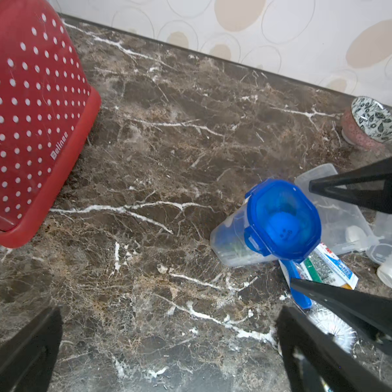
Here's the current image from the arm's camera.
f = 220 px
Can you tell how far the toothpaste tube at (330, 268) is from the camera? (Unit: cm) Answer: Its depth is about 35.7 cm.
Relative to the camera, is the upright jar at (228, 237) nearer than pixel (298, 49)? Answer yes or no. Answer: Yes
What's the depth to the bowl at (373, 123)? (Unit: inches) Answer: Depth: 22.3 in.
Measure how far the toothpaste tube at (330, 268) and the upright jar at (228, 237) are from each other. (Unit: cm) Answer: Straight line: 17.0 cm.
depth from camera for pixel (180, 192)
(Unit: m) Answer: Roughly 0.389 m.
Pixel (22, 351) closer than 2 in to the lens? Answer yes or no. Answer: No
